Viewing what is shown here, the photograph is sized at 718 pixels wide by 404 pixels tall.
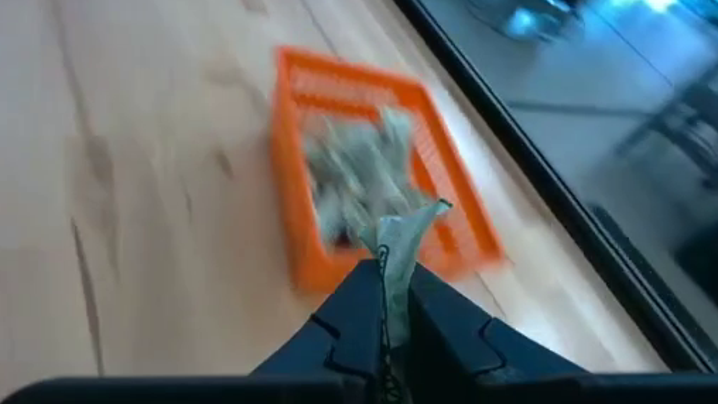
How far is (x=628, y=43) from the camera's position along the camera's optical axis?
160.43 inches

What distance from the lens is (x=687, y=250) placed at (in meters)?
2.23

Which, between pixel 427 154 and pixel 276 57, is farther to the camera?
pixel 427 154

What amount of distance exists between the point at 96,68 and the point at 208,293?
0.534ft

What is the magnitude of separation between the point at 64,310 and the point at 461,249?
0.656 ft

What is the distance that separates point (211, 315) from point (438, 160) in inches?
6.60

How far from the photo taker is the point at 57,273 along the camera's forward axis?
0.648ft

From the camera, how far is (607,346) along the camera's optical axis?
0.33m

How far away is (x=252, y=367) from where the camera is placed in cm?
20.9

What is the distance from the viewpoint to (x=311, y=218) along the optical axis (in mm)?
203

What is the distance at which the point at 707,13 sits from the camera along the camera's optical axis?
3756mm

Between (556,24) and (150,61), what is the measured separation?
4084 millimetres

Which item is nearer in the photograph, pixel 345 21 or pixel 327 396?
pixel 327 396

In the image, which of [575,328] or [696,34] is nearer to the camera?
[575,328]

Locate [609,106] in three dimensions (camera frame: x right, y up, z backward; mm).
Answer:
(1751, 667, -3223)

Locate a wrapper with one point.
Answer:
(403, 238)

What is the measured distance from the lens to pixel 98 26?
0.994ft

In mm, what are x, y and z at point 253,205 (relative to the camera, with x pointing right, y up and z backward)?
(-61, -2, -267)
